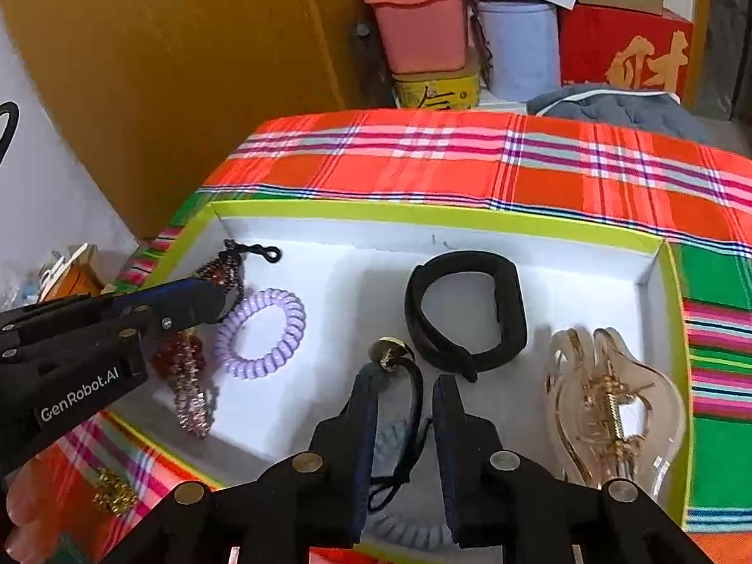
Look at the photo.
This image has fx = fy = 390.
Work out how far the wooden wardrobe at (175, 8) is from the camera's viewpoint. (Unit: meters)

0.465 meters

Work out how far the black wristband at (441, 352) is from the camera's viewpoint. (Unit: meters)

0.159 meters

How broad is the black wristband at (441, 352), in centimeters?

5.2 centimeters

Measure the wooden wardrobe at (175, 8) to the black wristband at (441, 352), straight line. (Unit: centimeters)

74.6 centimeters

